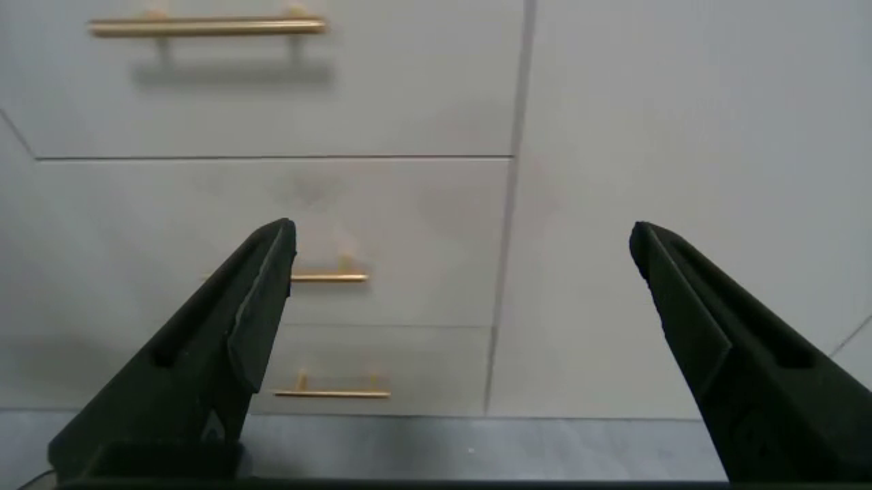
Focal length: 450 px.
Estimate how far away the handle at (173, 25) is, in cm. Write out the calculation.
Real size ~ 16.3 cm
Edge pixels: (89, 27), (326, 22)
Apparent size = sqrt((326 - 89)**2 + (27 - 22)**2) = 237 px
Depth = focal length * real size / apparent size = 450 * 16.3 / 237 = 30.9 cm
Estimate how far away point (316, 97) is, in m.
0.35
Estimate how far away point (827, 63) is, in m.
0.33
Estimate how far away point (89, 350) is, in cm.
62.6
